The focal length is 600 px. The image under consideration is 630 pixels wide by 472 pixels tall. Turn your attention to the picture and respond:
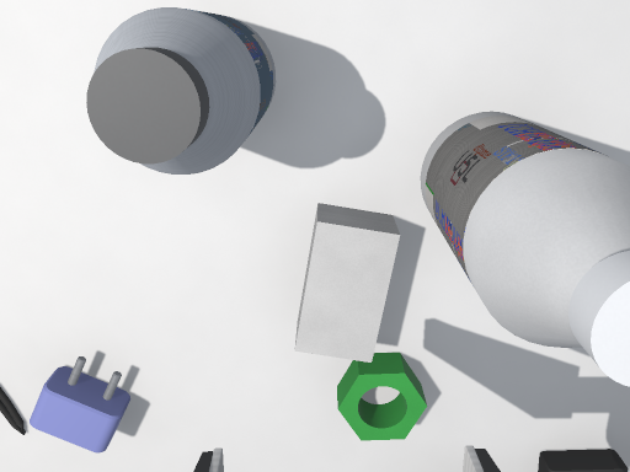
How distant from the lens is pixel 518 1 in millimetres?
254

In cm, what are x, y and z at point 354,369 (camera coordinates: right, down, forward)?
(2.0, 6.7, 30.0)

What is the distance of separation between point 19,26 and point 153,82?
14.6cm

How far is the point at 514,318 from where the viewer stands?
175 millimetres

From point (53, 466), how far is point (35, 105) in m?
0.201

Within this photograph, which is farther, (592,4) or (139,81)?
(592,4)

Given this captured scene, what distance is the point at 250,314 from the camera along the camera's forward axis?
0.303 m

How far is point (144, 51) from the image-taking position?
0.499 feet

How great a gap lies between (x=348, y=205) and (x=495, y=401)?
13.4 centimetres

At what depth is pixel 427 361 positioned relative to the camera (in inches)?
12.23

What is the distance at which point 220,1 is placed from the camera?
255 mm

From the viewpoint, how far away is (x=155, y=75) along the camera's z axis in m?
0.154

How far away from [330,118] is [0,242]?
17.2 cm

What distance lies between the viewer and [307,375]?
1.031ft

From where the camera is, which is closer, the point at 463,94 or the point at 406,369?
the point at 463,94

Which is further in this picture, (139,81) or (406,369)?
(406,369)

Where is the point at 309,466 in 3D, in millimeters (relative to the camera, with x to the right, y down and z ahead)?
(-3, 129, 333)
